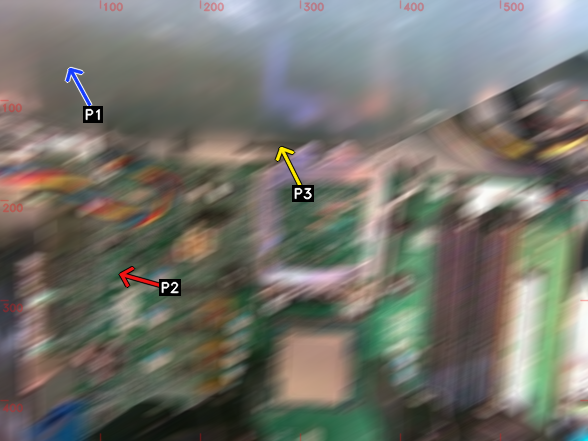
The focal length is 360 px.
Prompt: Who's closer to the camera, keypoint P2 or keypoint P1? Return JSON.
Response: {"value": "keypoint P1"}

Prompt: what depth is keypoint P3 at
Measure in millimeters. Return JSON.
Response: {"value_mm": 164}

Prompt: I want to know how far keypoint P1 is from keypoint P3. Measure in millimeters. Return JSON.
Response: {"value_mm": 104}

